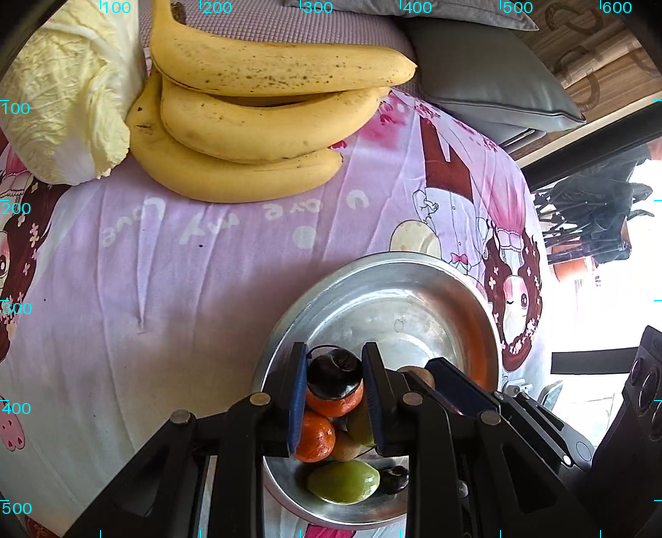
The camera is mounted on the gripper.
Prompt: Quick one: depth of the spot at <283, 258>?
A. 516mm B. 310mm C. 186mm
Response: C.

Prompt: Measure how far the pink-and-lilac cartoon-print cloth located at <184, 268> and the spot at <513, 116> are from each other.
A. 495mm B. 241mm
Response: A.

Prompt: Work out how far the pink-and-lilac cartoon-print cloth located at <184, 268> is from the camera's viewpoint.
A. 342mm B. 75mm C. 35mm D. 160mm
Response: D.

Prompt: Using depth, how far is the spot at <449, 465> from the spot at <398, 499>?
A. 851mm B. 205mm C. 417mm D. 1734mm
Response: B.

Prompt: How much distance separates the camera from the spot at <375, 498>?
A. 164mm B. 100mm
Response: A.

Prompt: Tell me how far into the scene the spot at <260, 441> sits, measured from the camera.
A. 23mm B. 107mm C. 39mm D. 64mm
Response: D.

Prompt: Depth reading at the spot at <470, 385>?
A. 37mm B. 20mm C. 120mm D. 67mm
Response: C.

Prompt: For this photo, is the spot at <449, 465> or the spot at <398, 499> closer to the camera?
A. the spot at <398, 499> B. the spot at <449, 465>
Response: B.

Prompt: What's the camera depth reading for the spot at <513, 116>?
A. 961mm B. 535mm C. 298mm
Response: C.

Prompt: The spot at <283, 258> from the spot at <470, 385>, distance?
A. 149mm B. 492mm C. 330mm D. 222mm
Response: A.

